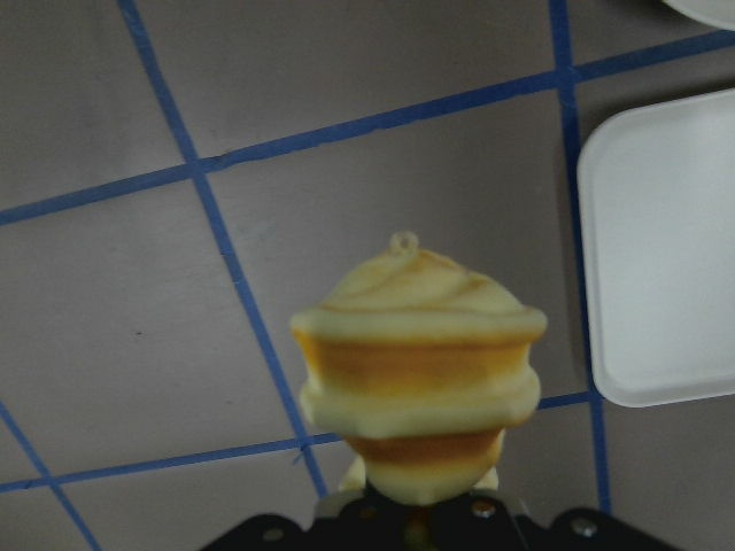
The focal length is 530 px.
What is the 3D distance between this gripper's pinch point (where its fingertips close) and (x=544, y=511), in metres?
0.38

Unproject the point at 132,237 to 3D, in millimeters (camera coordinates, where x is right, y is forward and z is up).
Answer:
(-167, 375, 27)

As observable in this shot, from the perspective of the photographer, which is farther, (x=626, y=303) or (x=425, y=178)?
(x=626, y=303)

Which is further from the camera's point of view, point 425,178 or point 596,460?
point 596,460

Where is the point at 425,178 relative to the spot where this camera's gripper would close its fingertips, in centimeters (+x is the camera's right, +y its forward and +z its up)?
(2.4, 18.7, 12.1)

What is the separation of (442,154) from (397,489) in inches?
10.17

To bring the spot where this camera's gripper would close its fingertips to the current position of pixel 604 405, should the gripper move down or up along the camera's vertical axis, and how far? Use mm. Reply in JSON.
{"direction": "down", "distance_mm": 45}

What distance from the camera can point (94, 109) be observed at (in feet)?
1.11

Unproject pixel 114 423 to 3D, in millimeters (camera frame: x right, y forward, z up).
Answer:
(-217, 453, -125)

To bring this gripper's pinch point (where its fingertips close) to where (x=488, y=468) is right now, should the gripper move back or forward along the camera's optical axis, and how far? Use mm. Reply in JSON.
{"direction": "back", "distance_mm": 39}

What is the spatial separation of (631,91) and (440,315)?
0.890ft

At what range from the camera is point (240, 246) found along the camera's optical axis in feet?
1.23

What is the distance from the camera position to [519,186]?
0.35 m

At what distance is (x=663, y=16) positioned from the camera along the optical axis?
29.9cm

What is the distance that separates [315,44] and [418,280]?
0.778ft

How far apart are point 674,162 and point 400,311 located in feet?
0.96

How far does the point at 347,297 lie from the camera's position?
0.13 meters

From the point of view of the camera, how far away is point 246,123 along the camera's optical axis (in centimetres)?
33.7

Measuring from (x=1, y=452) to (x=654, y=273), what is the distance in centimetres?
56.0

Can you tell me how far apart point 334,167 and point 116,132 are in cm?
14.2

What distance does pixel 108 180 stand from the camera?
14.10 inches

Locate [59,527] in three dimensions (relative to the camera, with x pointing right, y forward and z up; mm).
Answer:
(-303, 517, -246)

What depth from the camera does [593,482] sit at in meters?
0.46

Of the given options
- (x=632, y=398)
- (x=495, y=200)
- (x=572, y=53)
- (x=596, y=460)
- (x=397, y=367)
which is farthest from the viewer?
(x=596, y=460)

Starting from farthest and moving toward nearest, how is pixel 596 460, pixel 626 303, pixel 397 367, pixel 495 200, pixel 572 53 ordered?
1. pixel 596 460
2. pixel 626 303
3. pixel 495 200
4. pixel 572 53
5. pixel 397 367

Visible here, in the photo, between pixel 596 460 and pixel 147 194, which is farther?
pixel 596 460

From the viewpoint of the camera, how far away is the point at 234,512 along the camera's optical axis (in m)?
0.49
